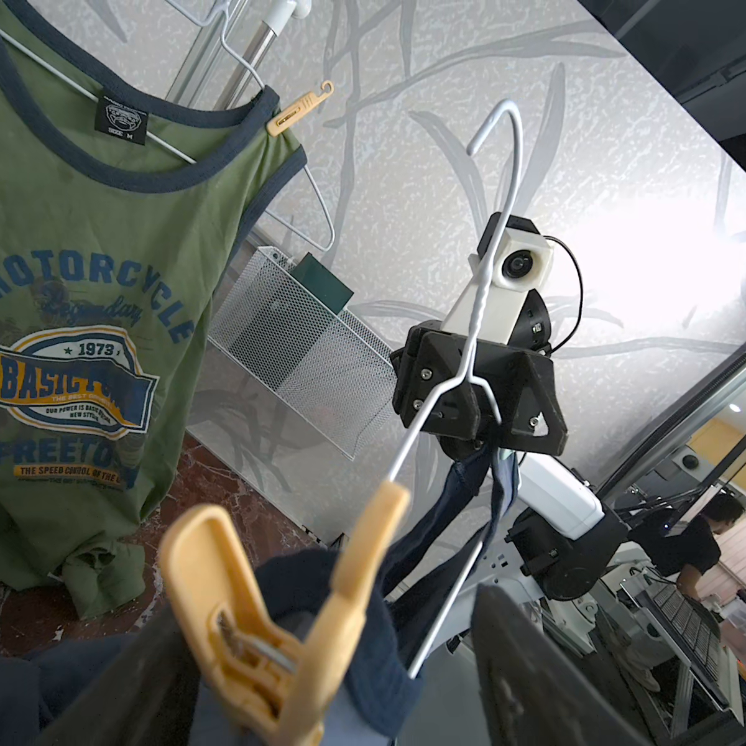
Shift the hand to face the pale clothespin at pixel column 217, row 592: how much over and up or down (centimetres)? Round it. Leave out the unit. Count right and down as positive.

[-2, -2]

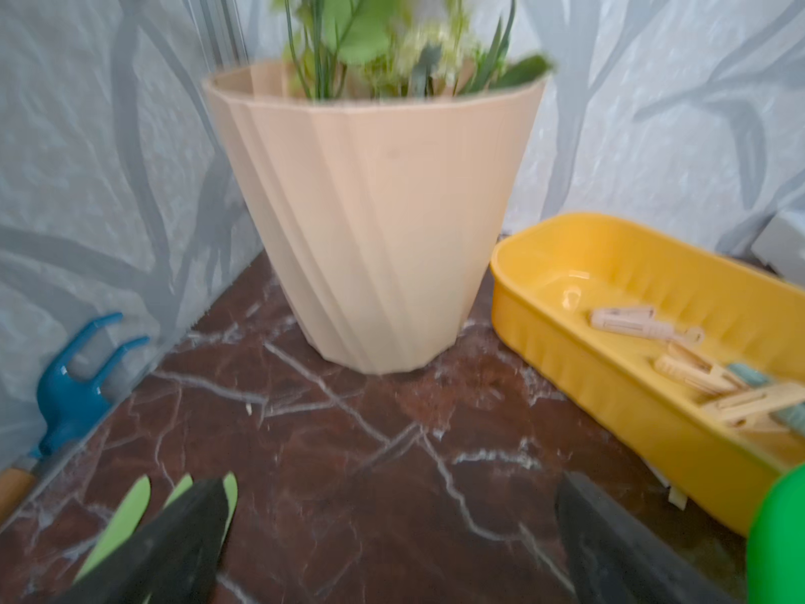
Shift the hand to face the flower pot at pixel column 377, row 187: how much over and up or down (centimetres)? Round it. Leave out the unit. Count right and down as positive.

[-1, -6]

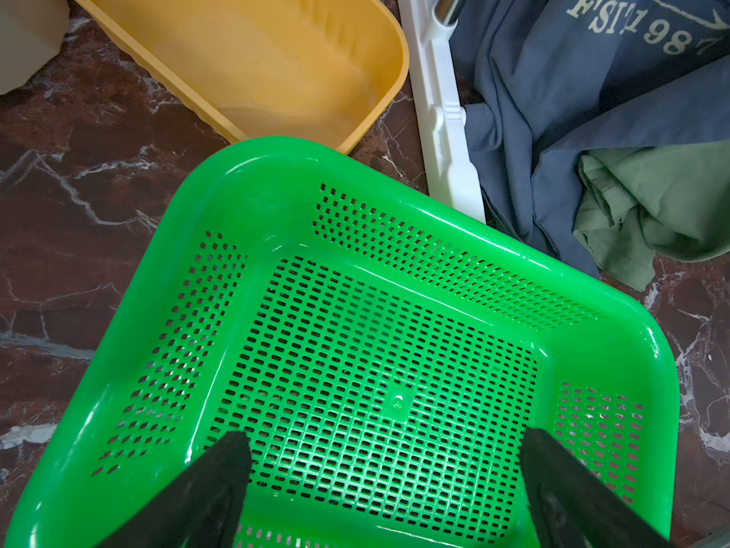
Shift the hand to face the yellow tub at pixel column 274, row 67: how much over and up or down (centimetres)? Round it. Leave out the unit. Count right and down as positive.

[-10, -12]

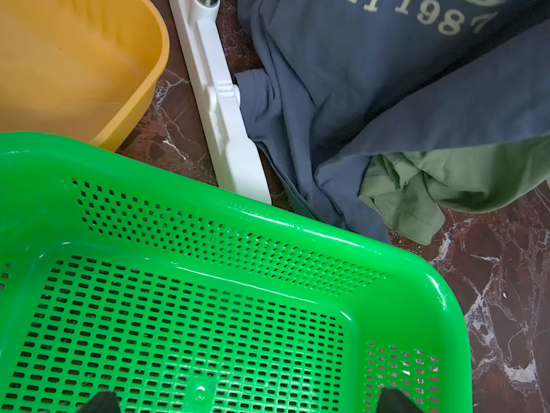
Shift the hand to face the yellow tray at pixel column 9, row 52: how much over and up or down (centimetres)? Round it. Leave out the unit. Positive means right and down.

[-21, -11]

